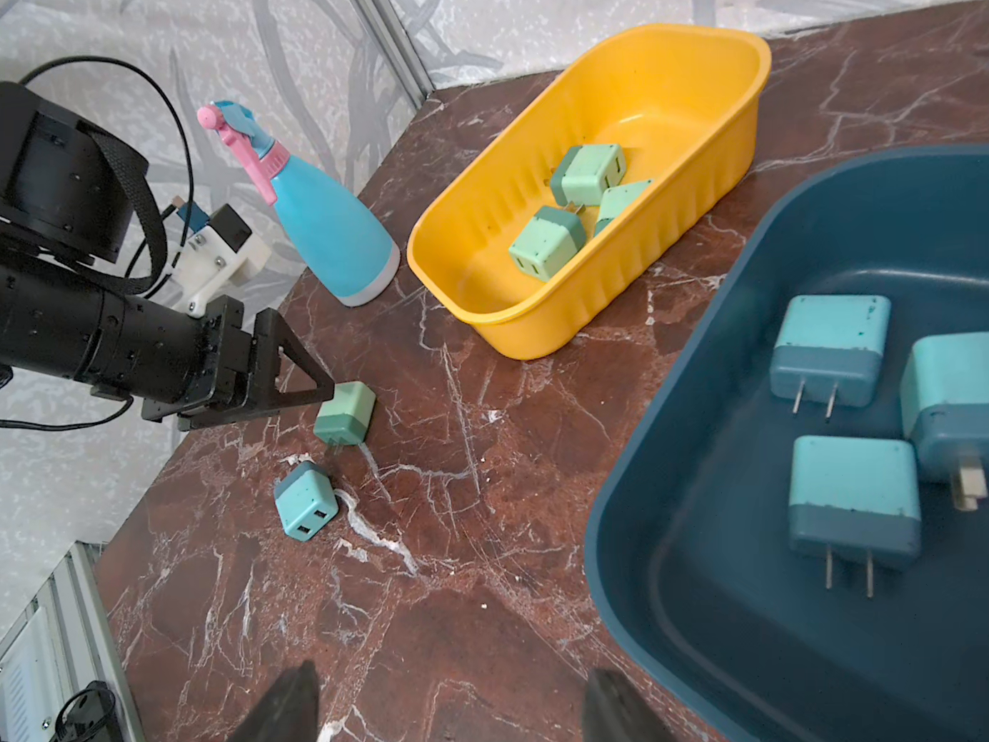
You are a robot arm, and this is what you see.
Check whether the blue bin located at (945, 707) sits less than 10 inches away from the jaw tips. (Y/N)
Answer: Y
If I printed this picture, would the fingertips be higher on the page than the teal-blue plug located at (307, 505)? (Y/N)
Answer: N.
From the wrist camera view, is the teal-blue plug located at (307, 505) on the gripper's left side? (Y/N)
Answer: Y
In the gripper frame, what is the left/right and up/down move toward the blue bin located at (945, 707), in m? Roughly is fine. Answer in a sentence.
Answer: The in-plane displacement from the gripper axis to the blue bin located at (945, 707) amounts to 0.18 meters to the right and 0.08 meters down.
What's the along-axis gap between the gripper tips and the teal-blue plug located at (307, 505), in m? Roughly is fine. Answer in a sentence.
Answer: Along the gripper's pointing direction, the teal-blue plug located at (307, 505) lies ahead of the fingertips by 0.24 meters.
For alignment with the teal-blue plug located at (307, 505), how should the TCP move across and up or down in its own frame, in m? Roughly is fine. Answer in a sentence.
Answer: In the gripper's frame, pointing the fingers straight at the teal-blue plug located at (307, 505) calls for a shift of 0.11 meters to the left and 0.14 meters down.
